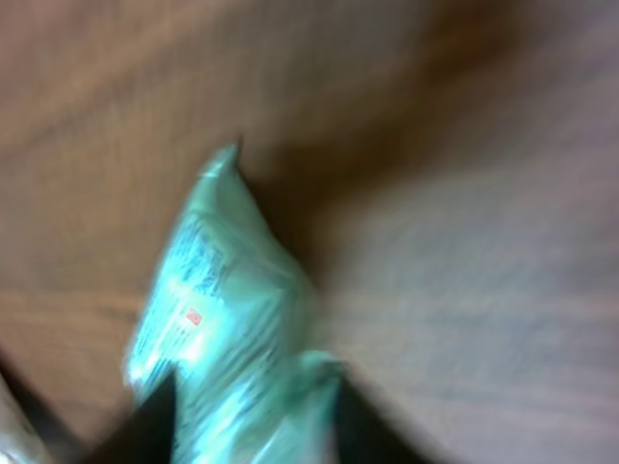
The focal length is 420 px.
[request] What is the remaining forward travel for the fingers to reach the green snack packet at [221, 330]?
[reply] 0.011m
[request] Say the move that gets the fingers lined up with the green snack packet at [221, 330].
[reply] left 0.008m, then up 0.006m
